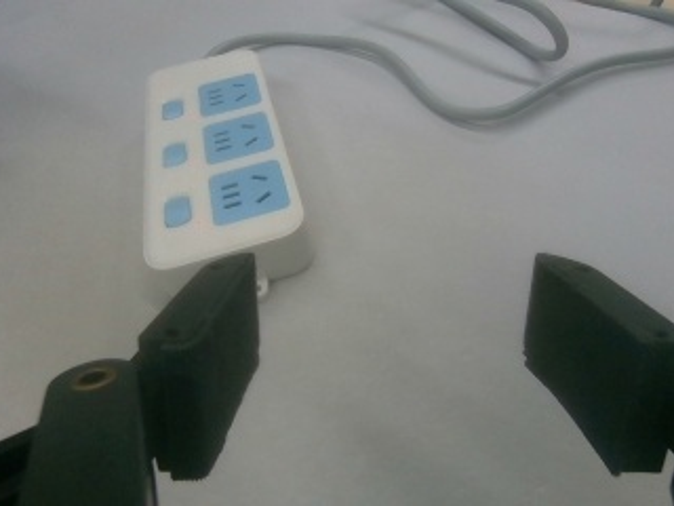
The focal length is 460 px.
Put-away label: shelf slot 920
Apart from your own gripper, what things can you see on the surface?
I can see a white power strip with blue sockets and switches, and a grey cord.
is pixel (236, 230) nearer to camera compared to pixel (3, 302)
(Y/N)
Y.
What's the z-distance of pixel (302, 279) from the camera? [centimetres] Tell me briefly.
Around 21.4 centimetres.
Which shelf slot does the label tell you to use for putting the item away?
The label says to use shelf slot 920.
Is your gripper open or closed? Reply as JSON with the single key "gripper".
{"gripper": "open"}
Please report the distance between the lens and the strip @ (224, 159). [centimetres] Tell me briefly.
Around 22.8 centimetres.
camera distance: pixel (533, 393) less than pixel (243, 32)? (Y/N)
Y.
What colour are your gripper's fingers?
Black or very dark grey
